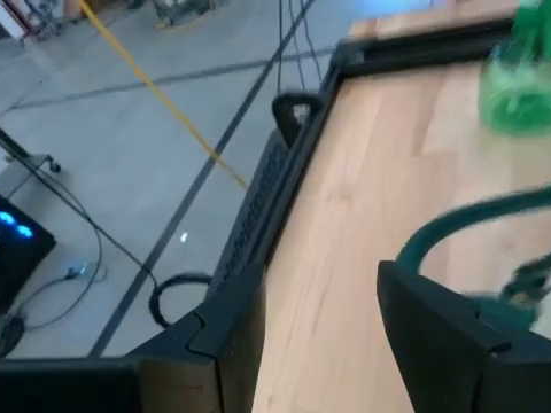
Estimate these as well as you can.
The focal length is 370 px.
- Depth estimate for the spot at pixel (28, 131), please. Answer in a sentence.
- From the viewpoint of this photo, the spot at pixel (28, 131) is 335 centimeters away.
- Looking at this photo, is the spot at pixel (45, 96) or the spot at pixel (478, 244) farther from where the picture was taken? Answer in a sentence.
- Ranking the spot at pixel (45, 96) and the spot at pixel (478, 244) by depth, the farther comes out as the spot at pixel (45, 96).
- What distance is there between the spot at pixel (41, 252) and the spot at pixel (28, 131)? Answer in a sentence.
- The distance of the spot at pixel (41, 252) from the spot at pixel (28, 131) is about 188 centimeters.
- What's the range from the camera to the spot at pixel (41, 252)? Answer in a sentence.
- The spot at pixel (41, 252) lies at roughly 201 centimeters from the camera.
- Work out how far the spot at pixel (76, 372) is from the camera's viewpoint. Answer in a sentence.
- The spot at pixel (76, 372) has a depth from the camera of 4 centimeters.
- Tell me the distance between the spot at pixel (60, 209) and the spot at pixel (478, 244). Answer in a sentence.
- A string stretched from the spot at pixel (60, 209) to the spot at pixel (478, 244) would measure 247 centimeters.
- what's the real distance the spot at pixel (76, 372) to the spot at pixel (45, 96)
Answer in a sentence.
- The spot at pixel (76, 372) and the spot at pixel (45, 96) sit about 454 centimeters from each other.
- Tell me the distance from the camera to the spot at pixel (60, 209). Answer in a sentence.
- From the viewpoint of this photo, the spot at pixel (60, 209) is 228 centimeters away.
